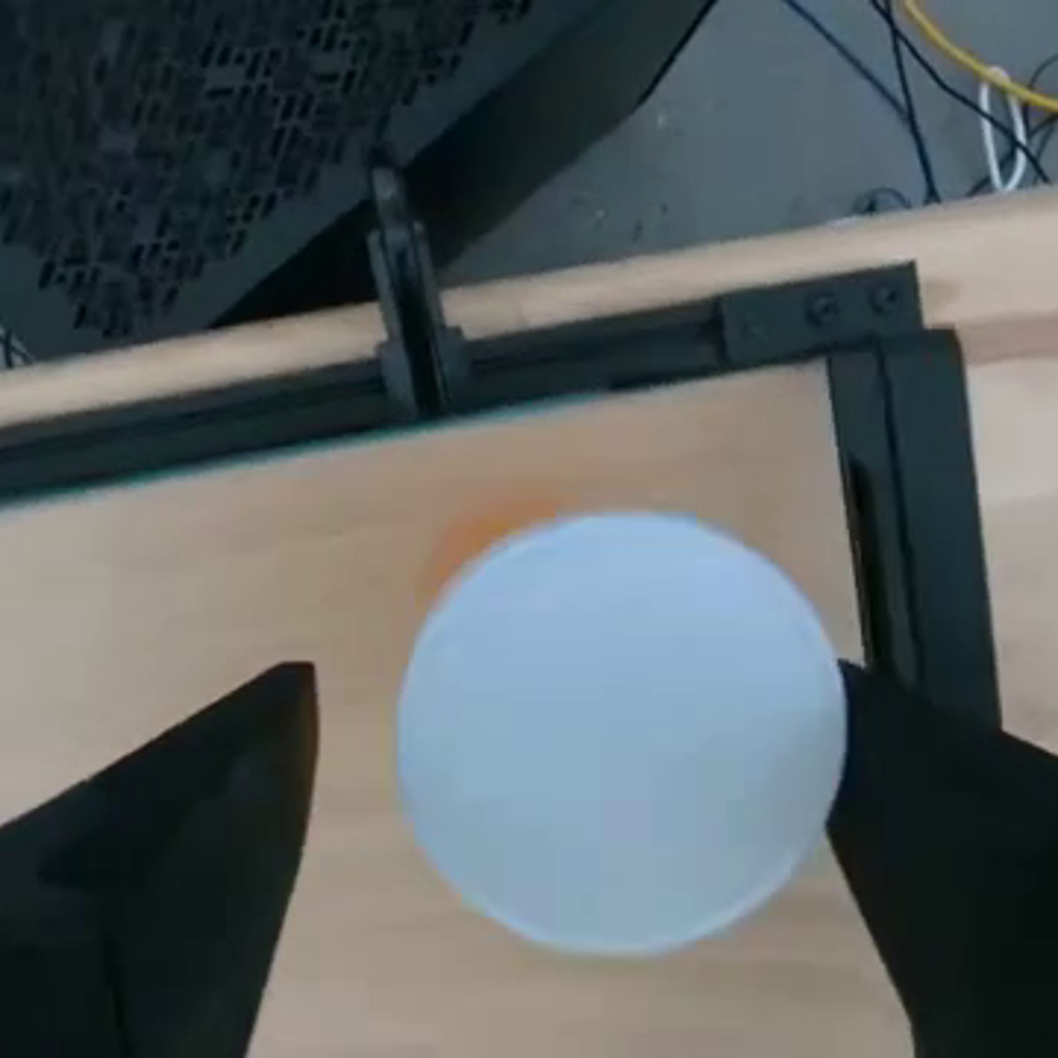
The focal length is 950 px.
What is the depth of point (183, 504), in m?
0.15
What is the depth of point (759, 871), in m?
0.09
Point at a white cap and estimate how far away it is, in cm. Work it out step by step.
Location: (621, 724)
Edges: (401, 734), (844, 734)
Apparent span = 844 - 401 = 443 px
True span: about 4.2 cm
Distance = focal length * true span / apparent span = 950 * 4.2 / 443 = 9.0 cm
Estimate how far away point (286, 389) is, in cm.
15.3
